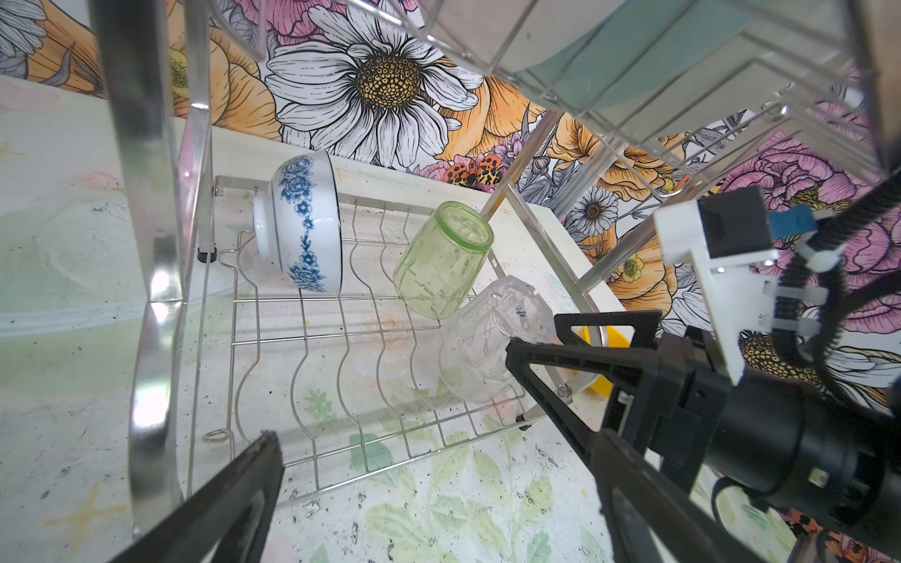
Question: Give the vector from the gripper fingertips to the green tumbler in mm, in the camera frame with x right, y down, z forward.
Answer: (7, -65, 196)

